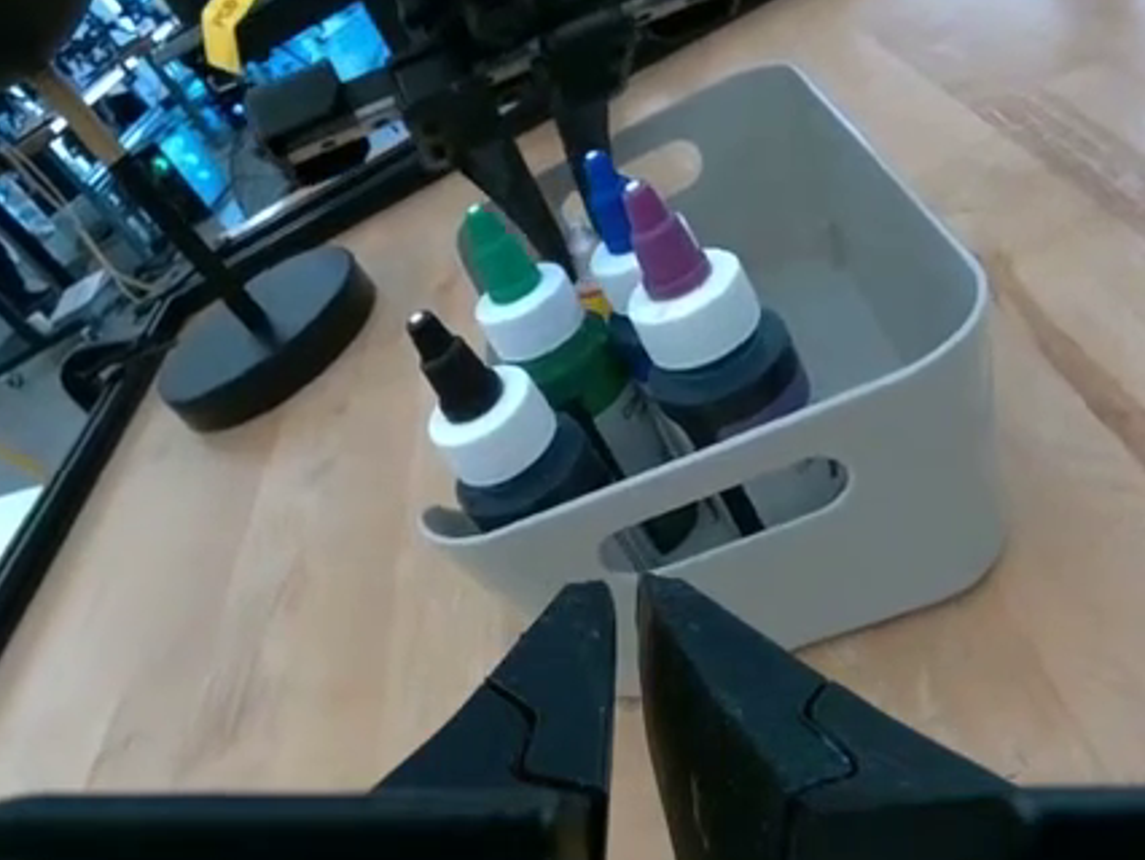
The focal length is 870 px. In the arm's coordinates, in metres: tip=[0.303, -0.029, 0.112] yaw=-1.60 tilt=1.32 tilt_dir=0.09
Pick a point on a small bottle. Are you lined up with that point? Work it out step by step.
Small bottle: pixel (727, 380)
Where the gripper would land if lowered straight down: below the image
Gap right in the image ≈ 0.020 m
Gap up in the image ≈ 0.095 m
Image right, in the arm's axes = (cos(yaw), sin(yaw)) = (cos(-1.60), sin(-1.60)) = (-0.029, -1.000)
Image up, in the arm's axes = (-sin(yaw), cos(yaw)) = (1.000, -0.029)
Move = gap right × image right + gap up × image up = 0.020 × (-0.029, -1.000) + 0.095 × (1.000, -0.029) = (0.094, -0.023) m
Target = tip + move = (0.303, -0.029) + (0.094, -0.023) = (0.397, -0.052) m
Length of the move = √(0.094² + (-0.023)²) = 0.097 m
Lined up (within 0.02 m)? 0.097 ≥ 0.02, so no
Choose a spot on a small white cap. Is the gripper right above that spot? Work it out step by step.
Small white cap: pixel (493, 447)
Where the gripper would land if lowered straight down: below the image
Gap right in the image ≈ -0.033 m
Gap up in the image ≈ 0.085 m
Image right, in the arm's axes = (cos(yaw), sin(yaw)) = (cos(-1.60), sin(-1.60)) = (-0.029, -1.000)
Image up, in the arm's axes = (-sin(yaw), cos(yaw)) = (1.000, -0.029)
Move = gap right × image right + gap up × image up = -0.033 × (-0.029, -1.000) + 0.085 × (1.000, -0.029) = (0.086, 0.031) m
Target = tip + move = (0.303, -0.029) + (0.086, 0.031) = (0.389, 0.002) m
Length of the move = √(0.086² + 0.031²) = 0.091 m
Lined up (within 0.02 m)? 0.091 ≥ 0.02, so no
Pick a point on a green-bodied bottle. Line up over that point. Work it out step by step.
Green-bodied bottle: pixel (546, 334)
Where the gripper would land if lowered straight down: below the image
Gap right in the image ≈ -0.021 m
Gap up in the image ≈ 0.131 m
Image right, in the arm's axes = (cos(yaw), sin(yaw)) = (cos(-1.60), sin(-1.60)) = (-0.029, -1.000)
Image up, in the arm's axes = (-sin(yaw), cos(yaw)) = (1.000, -0.029)
Move = gap right × image right + gap up × image up = -0.021 × (-0.029, -1.000) + 0.131 × (1.000, -0.029) = (0.132, 0.017) m
Target = tip + move = (0.303, -0.029) + (0.132, 0.017) = (0.435, -0.012) m
Length of the move = √(0.132² + 0.017²) = 0.133 m
Lined up before the move (within 0.02 m)? 0.133 ≥ 0.02, so no
